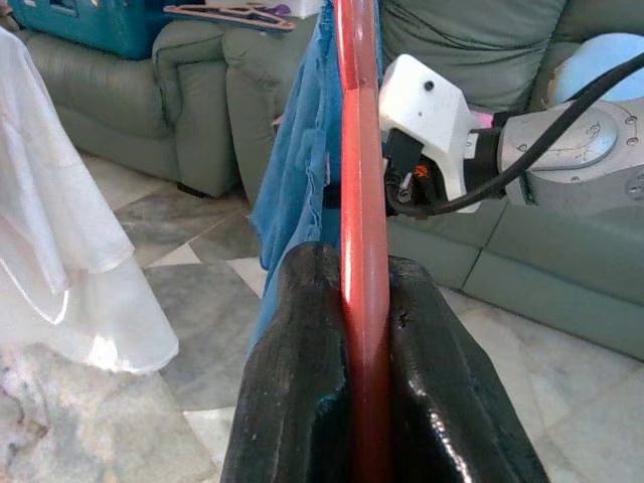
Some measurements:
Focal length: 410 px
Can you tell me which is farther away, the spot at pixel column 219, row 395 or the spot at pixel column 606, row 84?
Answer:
the spot at pixel column 219, row 395
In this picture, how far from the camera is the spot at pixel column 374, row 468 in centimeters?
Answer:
6.1 centimetres
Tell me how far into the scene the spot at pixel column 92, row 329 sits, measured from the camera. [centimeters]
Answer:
78.2 centimetres
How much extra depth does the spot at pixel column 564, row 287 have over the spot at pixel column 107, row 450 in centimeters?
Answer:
20.3 centimetres
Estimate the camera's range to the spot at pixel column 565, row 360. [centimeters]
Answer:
106.0 centimetres
